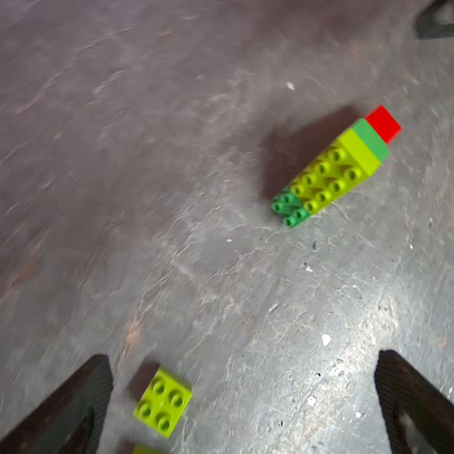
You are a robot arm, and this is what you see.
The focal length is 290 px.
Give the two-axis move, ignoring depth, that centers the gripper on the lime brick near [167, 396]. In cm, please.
left 5.8, then down 13.4
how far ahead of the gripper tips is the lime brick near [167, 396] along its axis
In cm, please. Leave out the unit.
7.2
